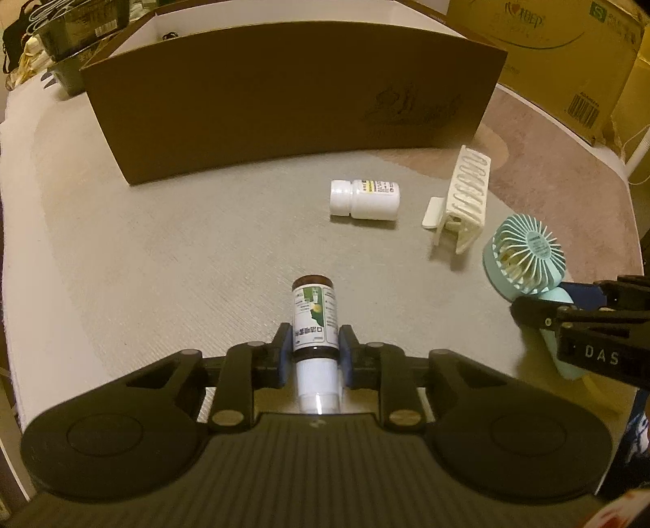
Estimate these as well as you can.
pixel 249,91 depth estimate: 18.8 cm
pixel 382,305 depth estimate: 18.3 cm
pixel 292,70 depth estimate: 18.1 cm
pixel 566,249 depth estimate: 21.7 cm
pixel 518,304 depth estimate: 17.3 cm
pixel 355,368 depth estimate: 9.9 cm
